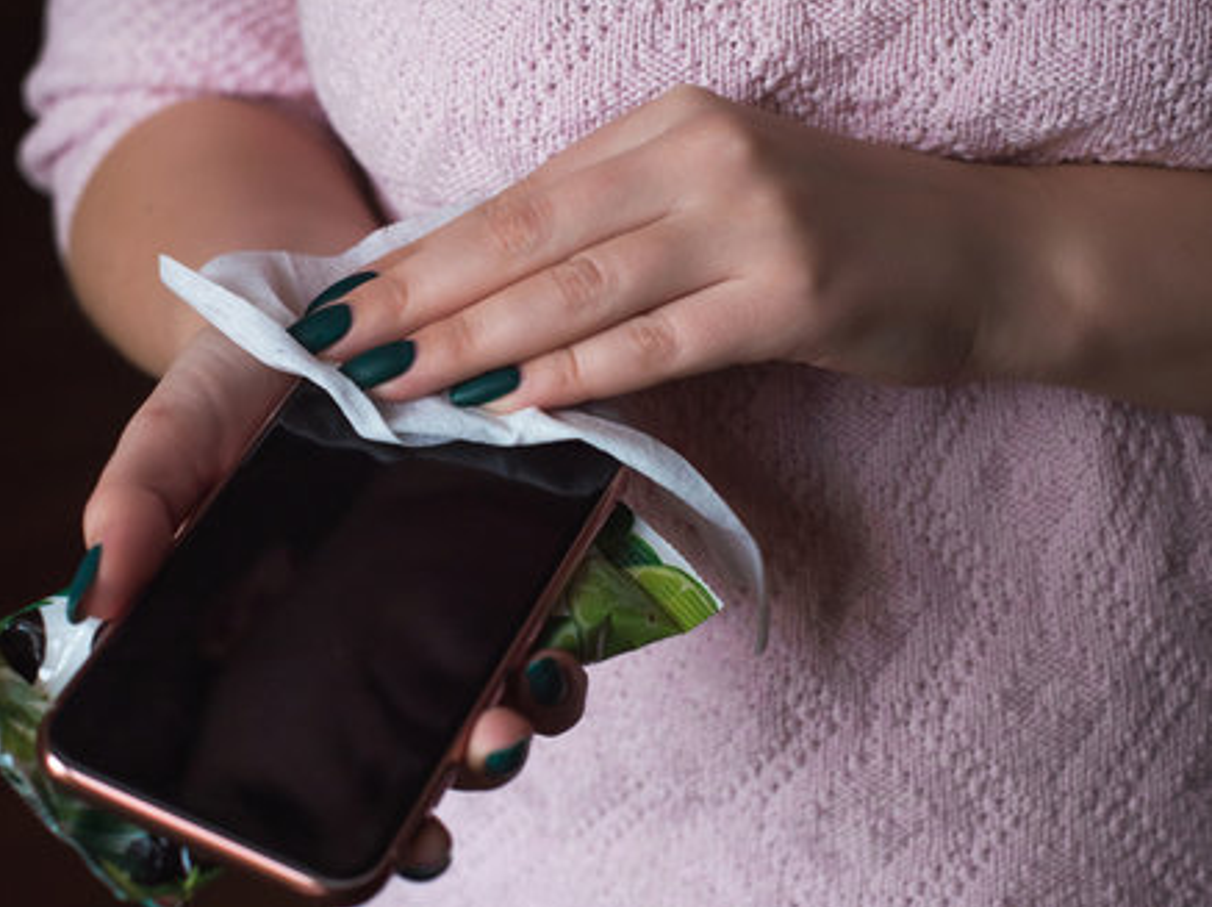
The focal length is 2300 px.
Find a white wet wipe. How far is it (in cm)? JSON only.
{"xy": [434, 420], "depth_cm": 50.5}
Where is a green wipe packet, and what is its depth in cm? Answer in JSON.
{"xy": [159, 866], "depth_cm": 46.1}
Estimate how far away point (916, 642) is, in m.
0.538
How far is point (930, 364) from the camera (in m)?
0.502
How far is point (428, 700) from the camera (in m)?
0.469
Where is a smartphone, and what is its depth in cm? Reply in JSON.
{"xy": [328, 644], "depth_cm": 47.6}
